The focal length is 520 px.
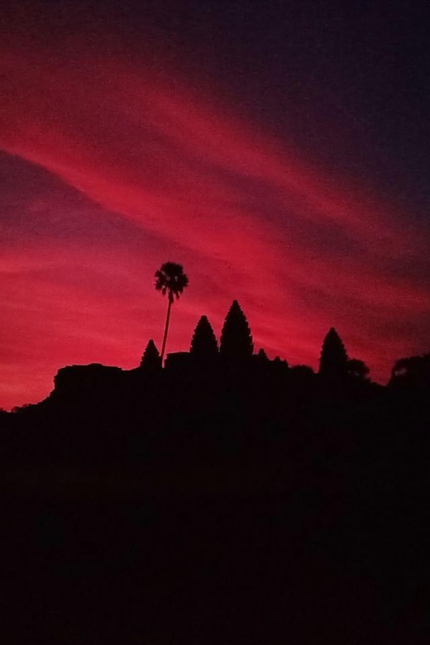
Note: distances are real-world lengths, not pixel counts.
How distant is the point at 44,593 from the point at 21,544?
302cm

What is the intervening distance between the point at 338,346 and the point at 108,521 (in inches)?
1850

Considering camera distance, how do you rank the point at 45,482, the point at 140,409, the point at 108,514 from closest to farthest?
1. the point at 108,514
2. the point at 45,482
3. the point at 140,409

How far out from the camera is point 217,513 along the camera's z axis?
48.2 feet

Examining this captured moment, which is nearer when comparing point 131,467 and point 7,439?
point 131,467

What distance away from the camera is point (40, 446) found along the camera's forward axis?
31.1 meters

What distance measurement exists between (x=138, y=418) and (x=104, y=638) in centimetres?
2310

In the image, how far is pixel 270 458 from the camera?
2492 centimetres

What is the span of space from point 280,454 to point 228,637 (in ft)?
55.5

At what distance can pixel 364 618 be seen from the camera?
371 inches

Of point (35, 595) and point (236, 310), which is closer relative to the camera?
point (35, 595)

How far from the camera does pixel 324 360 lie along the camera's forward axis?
57.2m

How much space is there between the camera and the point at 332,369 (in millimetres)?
54594

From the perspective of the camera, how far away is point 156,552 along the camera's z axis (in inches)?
494

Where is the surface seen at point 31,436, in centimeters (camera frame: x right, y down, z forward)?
(-1133, 700, 3203)

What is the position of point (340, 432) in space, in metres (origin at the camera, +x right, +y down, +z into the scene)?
(5.05, 4.45, 20.95)

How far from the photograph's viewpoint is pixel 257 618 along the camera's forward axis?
30.5ft

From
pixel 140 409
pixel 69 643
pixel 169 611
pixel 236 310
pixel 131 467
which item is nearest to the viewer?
pixel 69 643

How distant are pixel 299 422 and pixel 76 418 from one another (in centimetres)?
1462

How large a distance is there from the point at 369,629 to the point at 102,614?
15.3 feet

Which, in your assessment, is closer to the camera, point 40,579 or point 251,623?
point 251,623

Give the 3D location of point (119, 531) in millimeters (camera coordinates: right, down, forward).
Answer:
(-2486, 5436, 13539)

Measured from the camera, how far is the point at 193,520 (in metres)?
14.3
